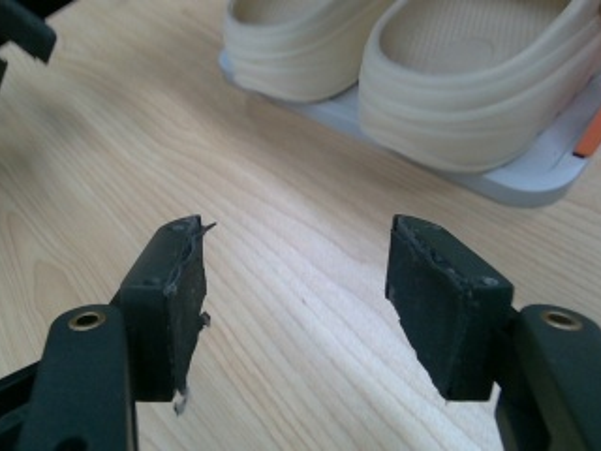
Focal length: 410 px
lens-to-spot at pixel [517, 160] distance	20 cm
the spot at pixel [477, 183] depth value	20 cm
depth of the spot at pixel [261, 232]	22 cm
